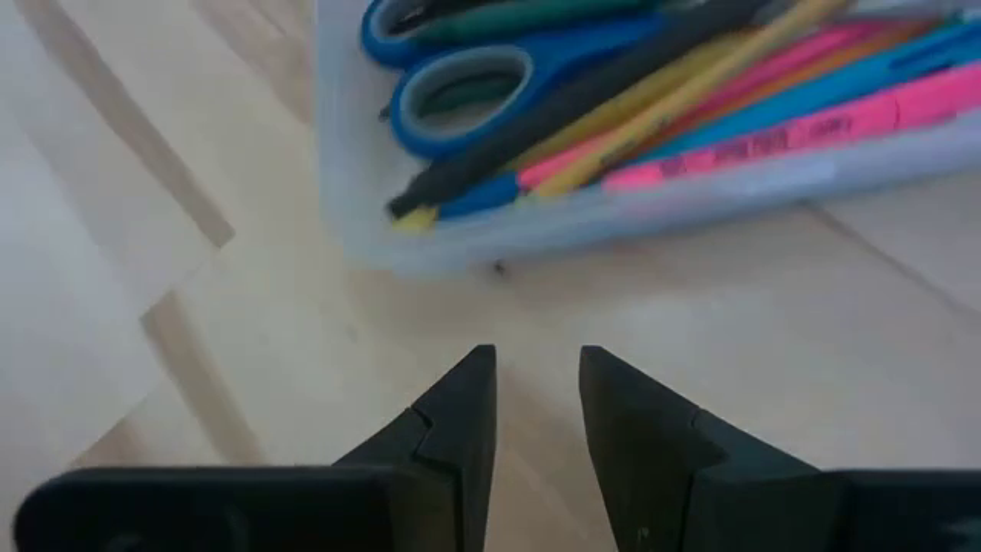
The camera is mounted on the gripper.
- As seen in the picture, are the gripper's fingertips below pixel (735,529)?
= no
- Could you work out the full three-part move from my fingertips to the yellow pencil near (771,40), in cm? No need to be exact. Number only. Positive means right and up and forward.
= [7, 7, 6]
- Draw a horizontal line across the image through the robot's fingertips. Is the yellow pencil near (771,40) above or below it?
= above
